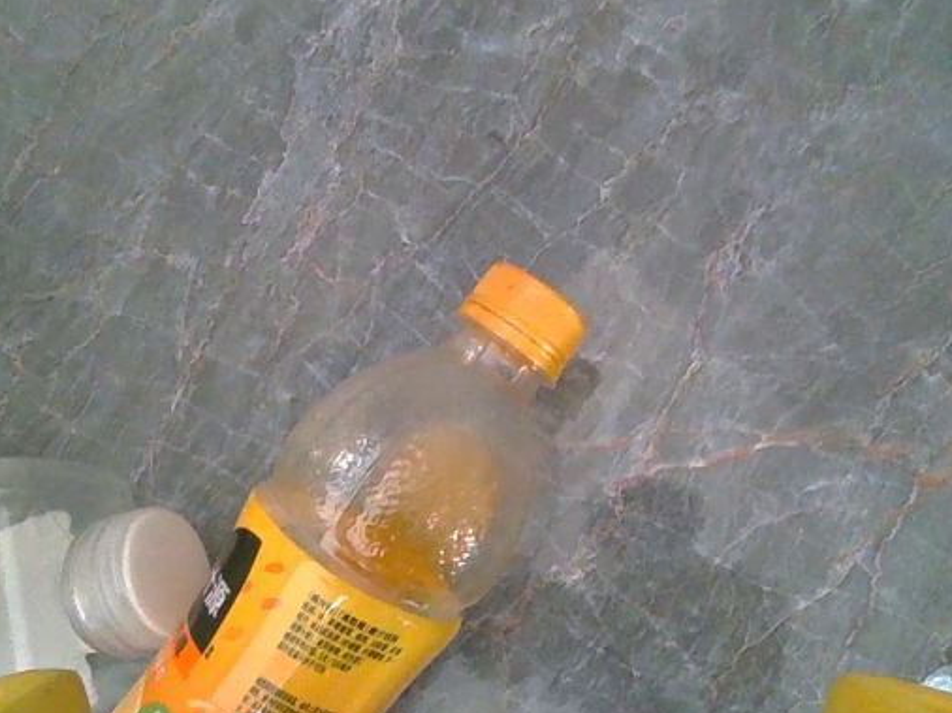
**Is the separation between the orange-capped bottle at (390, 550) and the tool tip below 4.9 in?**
Yep

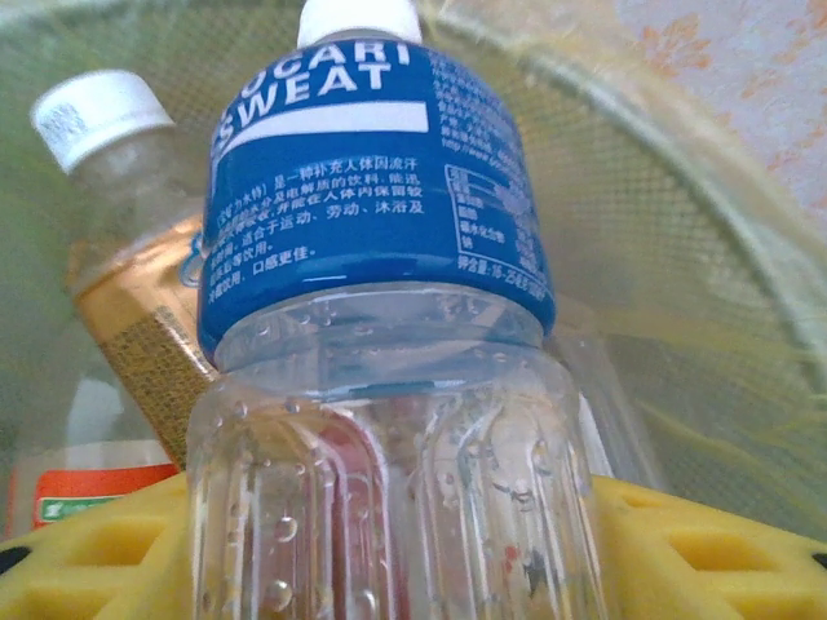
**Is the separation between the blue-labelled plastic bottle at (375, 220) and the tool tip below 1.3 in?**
Nope

